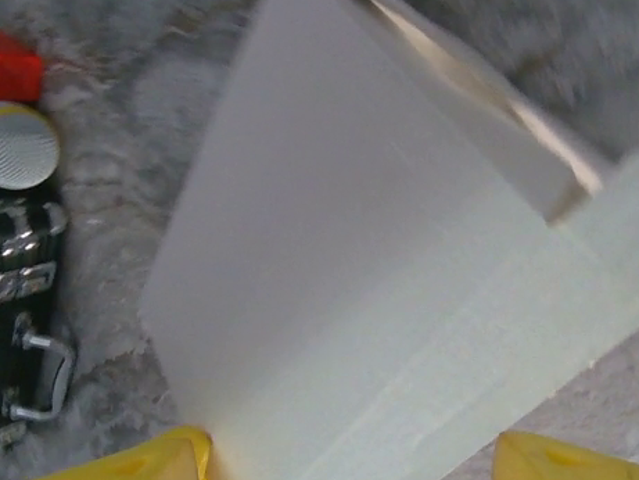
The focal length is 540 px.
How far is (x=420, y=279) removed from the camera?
14.6cm

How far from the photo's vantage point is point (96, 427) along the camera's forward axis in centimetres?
42.9

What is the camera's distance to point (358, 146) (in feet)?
0.534

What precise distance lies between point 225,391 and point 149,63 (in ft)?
0.581

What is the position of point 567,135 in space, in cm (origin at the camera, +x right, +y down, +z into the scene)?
(7.8, -3.3, 16.8)

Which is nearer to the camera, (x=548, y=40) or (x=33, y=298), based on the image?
(x=548, y=40)

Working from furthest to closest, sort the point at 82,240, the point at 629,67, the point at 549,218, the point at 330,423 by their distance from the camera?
the point at 82,240 > the point at 330,423 > the point at 629,67 > the point at 549,218

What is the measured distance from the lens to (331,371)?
17.8cm

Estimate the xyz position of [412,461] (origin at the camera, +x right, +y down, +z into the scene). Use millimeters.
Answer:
(27, 64, 152)

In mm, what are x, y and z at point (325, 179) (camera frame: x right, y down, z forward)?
(2, -19, 176)

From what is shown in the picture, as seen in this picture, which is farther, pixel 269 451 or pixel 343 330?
pixel 269 451

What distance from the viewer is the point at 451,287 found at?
0.138 metres

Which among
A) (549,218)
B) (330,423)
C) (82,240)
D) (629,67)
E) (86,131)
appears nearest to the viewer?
(549,218)

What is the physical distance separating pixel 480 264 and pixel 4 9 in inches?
15.27

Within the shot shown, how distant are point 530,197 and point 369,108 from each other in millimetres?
57

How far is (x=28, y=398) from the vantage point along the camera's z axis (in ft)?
1.534

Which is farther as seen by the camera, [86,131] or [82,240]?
[82,240]

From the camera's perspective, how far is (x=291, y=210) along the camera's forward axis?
191 millimetres

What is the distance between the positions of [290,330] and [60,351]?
28.8cm

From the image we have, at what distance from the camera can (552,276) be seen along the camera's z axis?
4.55 inches

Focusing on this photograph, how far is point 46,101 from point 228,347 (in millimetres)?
243

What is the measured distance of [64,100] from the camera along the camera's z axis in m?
0.353

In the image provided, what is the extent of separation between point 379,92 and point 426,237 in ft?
0.145
